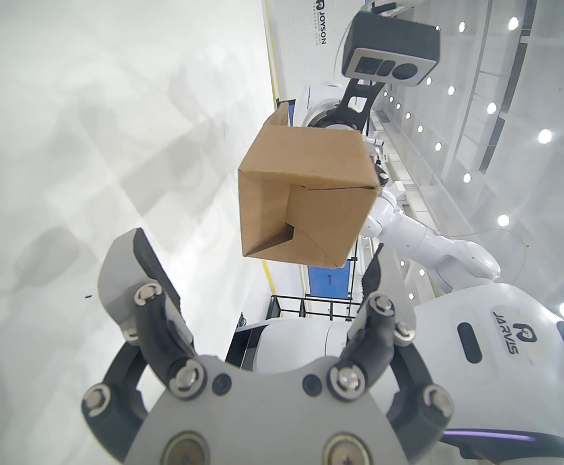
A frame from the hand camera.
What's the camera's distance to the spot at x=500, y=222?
Approximately 3405 mm

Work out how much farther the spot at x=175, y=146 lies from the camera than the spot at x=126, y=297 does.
Approximately 149 mm

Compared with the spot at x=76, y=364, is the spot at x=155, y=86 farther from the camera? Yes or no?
Yes

